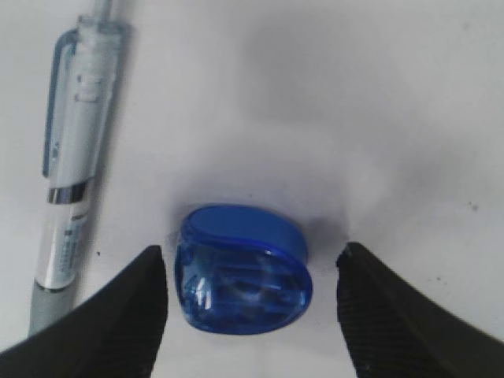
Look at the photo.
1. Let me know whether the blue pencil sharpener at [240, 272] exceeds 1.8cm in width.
yep
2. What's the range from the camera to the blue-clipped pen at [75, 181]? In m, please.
0.108m
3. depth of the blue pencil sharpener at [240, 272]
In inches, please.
4.3in
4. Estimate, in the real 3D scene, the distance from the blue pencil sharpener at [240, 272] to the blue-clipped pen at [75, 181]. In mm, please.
52mm
